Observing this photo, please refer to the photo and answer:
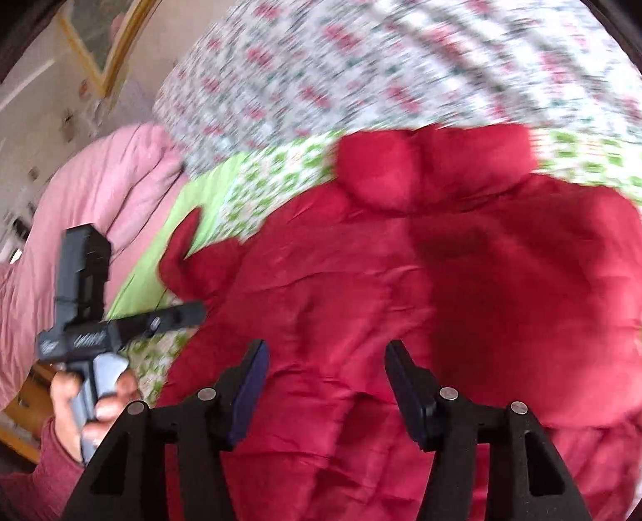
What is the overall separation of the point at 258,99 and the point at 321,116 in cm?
13.6

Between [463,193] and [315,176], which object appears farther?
[315,176]

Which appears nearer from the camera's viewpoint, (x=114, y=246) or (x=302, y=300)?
(x=302, y=300)

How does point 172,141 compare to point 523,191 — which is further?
point 172,141

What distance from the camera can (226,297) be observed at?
30.1cm

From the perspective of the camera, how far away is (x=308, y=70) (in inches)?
13.10

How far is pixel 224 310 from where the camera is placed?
280mm

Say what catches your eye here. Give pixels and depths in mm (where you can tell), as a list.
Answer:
- pink quilt (83,209)
- collar (432,167): 261 mm

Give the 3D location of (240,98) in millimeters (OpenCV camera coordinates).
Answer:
(-163, -333, 430)

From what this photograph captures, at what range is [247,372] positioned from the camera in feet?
0.29

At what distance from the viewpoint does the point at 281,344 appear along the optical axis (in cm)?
21.5

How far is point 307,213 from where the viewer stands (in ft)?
1.08

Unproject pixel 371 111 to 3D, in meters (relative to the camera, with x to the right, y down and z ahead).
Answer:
(0.080, -0.243, 0.359)

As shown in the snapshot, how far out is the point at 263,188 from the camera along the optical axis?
0.49m

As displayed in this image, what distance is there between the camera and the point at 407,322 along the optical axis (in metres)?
0.19

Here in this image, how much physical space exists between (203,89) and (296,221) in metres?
0.42

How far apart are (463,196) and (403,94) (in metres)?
0.20

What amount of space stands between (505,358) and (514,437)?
0.339 feet
